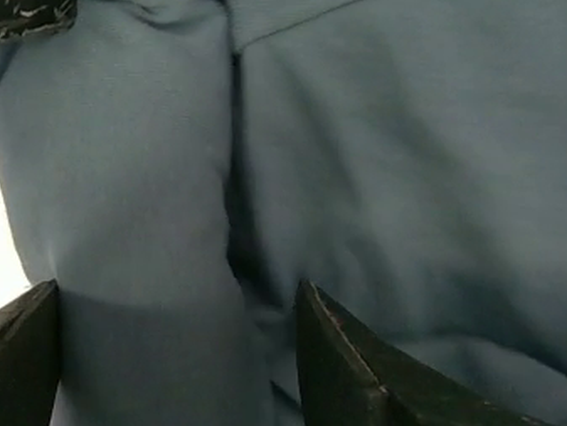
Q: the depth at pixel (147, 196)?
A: Looks like 12.2 centimeters.
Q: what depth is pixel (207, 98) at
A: It's about 12.9 centimeters away.
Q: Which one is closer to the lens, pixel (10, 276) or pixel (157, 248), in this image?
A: It looks like pixel (157, 248) is nearer.
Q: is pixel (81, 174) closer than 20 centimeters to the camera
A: Yes.
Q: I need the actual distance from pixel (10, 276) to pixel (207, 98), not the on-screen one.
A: Roughly 11.1 centimeters.
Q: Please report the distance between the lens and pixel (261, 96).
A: About 14.3 centimeters.
